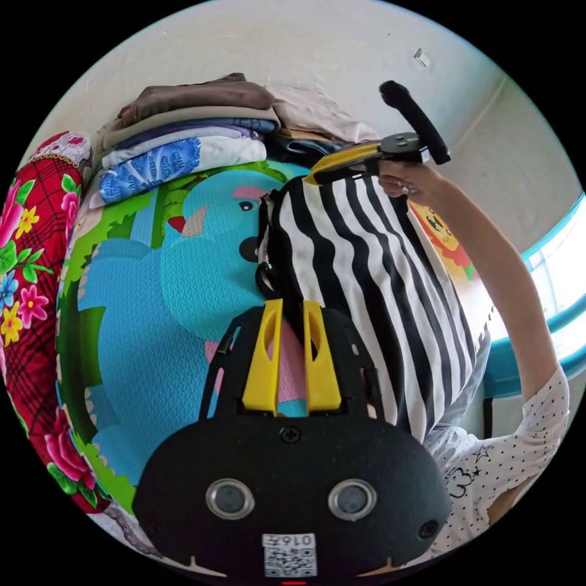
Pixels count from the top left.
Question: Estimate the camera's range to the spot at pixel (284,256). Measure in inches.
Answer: about 9.6 in

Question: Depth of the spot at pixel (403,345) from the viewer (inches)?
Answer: about 9.6 in

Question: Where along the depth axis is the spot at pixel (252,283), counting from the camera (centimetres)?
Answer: about 23.8 cm

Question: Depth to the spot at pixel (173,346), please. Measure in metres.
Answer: about 0.180 m

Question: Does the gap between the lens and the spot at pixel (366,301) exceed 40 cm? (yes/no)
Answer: no

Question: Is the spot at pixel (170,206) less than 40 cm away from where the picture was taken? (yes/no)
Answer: yes

